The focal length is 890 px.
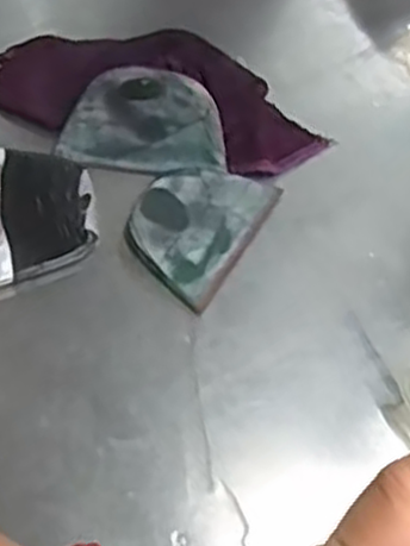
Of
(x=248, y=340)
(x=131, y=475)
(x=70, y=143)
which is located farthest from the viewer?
(x=70, y=143)

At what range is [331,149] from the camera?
487 mm

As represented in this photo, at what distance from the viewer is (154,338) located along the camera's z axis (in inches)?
16.24

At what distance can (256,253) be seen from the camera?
44.3 centimetres

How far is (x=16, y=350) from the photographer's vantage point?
40.1cm

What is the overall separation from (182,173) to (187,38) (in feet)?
0.304

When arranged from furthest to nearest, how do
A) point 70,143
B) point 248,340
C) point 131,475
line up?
point 70,143 → point 248,340 → point 131,475

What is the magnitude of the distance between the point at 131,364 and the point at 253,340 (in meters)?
0.057

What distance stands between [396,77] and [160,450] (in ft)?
0.908

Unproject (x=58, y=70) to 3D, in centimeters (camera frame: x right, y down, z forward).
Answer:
(-8.1, -11.3, 49.0)

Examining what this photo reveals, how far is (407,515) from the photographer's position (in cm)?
20.6

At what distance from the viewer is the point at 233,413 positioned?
0.394 meters

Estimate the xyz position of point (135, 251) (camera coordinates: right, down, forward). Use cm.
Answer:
(-3.4, -1.1, 43.4)

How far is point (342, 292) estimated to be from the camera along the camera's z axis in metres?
0.438

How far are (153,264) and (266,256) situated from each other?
5.8 cm

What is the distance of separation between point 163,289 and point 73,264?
4.6cm

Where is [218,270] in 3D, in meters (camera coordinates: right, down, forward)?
(0.007, -0.001, 0.430)

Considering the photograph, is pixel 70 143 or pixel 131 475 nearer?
pixel 131 475

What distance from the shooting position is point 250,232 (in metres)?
0.447

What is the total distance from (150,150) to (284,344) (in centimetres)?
12.8

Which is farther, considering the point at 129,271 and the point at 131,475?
the point at 129,271

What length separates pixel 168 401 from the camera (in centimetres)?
39.5
